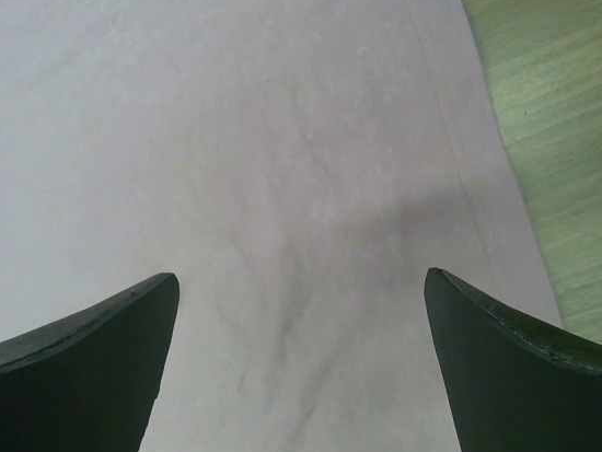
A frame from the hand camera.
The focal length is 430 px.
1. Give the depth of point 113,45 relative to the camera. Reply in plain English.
The distance between the lens and point 113,45 is 28.4 centimetres.
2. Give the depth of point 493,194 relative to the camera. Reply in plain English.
The distance between the lens and point 493,194 is 22.1 centimetres.
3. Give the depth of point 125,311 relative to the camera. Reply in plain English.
The distance between the lens and point 125,311 is 10.9 centimetres.
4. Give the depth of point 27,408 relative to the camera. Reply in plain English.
The distance between the lens and point 27,408 is 7.4 centimetres.
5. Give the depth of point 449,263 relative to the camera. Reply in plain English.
The distance between the lens and point 449,263 is 23.3 centimetres.
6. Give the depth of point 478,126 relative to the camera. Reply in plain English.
The distance between the lens and point 478,126 is 21.9 centimetres.
